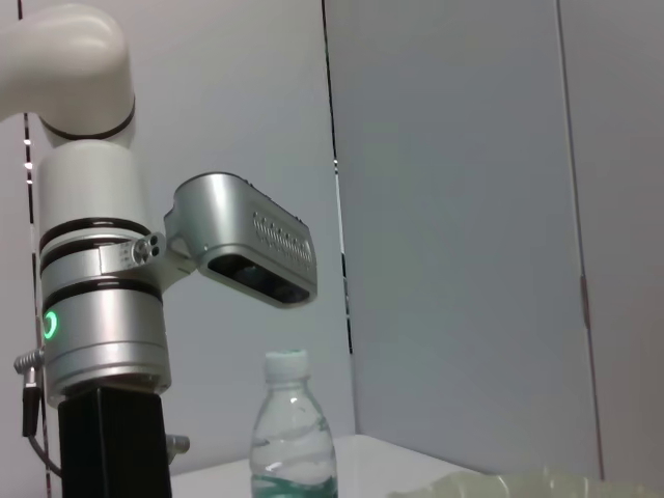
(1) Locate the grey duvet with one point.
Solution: There isn't a grey duvet in this view.
